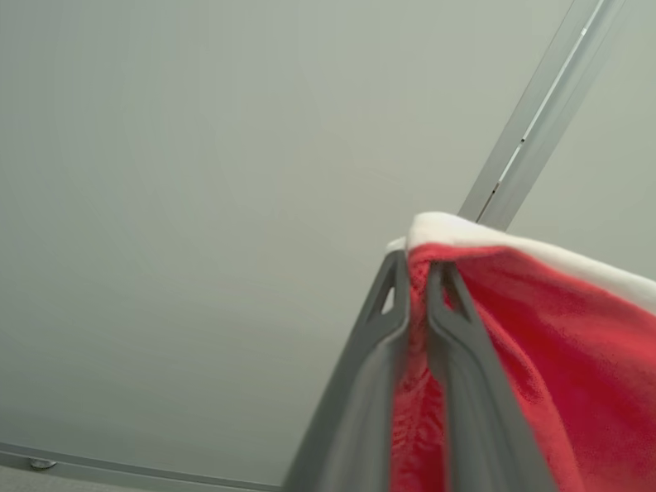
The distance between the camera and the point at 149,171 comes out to 45.9 cm.
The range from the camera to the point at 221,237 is 49.5 cm.
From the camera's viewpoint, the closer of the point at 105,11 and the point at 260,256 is the point at 105,11.
